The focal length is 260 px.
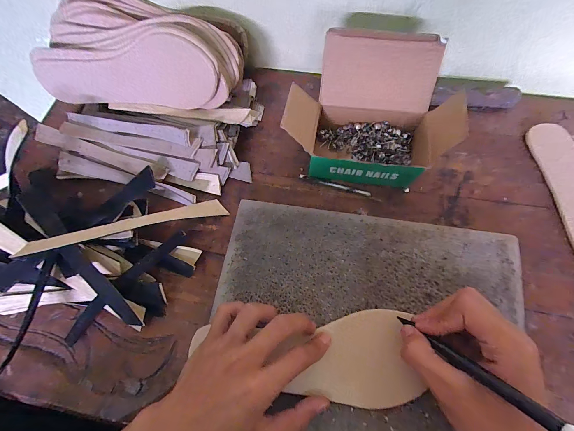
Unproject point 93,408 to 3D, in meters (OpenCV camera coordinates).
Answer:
(-0.189, 0.189, 0.252)

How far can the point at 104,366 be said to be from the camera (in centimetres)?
26.8

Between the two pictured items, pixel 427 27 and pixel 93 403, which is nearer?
pixel 93 403

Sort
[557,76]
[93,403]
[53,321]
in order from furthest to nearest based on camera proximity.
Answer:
[557,76] → [53,321] → [93,403]

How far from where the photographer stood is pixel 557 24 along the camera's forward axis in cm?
29.0

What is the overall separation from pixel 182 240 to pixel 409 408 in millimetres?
271

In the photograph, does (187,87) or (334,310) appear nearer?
(334,310)

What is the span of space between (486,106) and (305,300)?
0.338 metres

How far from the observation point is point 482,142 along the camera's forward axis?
332 millimetres

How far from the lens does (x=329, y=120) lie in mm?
326

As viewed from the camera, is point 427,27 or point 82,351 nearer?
point 82,351

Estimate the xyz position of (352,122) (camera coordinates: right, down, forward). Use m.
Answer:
(0.079, -0.112, 0.324)

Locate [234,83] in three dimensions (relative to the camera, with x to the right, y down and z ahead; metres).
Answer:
(-0.061, -0.153, 0.309)

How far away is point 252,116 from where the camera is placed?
32.6 cm

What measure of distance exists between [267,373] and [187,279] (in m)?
0.142

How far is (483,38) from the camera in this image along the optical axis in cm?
31.7

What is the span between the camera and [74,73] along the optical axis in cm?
32.6

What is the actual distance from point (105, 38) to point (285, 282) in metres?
0.343

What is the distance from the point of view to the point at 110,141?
33.0cm

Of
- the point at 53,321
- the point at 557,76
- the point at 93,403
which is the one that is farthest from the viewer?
the point at 557,76

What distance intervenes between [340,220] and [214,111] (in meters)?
0.203

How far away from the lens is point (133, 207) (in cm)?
30.2

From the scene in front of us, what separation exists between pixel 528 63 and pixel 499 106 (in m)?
0.052
